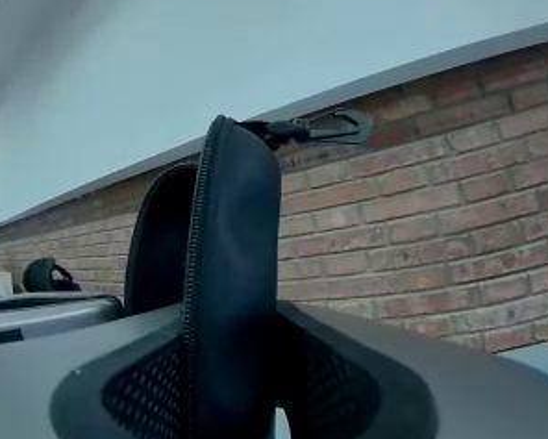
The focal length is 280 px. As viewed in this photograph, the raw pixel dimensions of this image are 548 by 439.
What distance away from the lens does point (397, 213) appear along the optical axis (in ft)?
2.17

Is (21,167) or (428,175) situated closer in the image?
(428,175)

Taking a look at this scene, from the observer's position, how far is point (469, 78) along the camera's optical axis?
566 millimetres

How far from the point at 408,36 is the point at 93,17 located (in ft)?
5.83

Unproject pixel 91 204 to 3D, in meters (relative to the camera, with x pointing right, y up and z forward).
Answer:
(-0.872, 0.046, 1.190)

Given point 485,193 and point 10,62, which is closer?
point 485,193

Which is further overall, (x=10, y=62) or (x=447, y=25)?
(x=10, y=62)

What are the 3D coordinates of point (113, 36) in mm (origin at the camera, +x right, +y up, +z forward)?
(-815, 912, 1094)

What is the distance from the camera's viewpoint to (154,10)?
0.97 meters

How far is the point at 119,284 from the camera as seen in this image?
1088 mm

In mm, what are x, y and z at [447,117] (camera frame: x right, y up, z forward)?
(427, 231, 600)

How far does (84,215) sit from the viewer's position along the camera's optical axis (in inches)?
47.89

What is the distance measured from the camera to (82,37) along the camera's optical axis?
1.25 m

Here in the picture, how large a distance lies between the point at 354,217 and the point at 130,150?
2.743 feet

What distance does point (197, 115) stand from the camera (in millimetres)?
823

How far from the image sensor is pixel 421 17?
19.99 inches

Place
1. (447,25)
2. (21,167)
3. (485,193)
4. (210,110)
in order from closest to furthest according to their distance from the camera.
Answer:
(447,25)
(485,193)
(210,110)
(21,167)

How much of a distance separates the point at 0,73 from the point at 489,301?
13.628ft

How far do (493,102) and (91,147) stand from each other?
1478 mm

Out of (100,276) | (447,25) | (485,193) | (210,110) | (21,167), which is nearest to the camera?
(447,25)

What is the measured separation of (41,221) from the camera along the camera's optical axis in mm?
1458

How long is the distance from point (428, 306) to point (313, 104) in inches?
22.53

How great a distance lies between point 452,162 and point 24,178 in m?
2.24
